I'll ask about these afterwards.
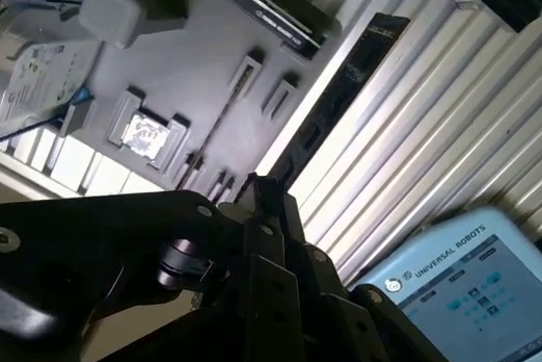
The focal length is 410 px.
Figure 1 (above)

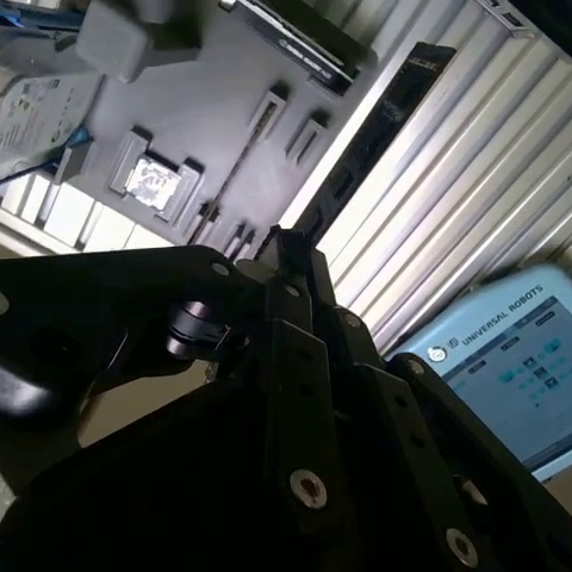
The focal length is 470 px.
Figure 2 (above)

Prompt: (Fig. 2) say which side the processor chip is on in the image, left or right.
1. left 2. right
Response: 1.

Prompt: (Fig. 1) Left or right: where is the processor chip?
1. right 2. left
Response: 2.

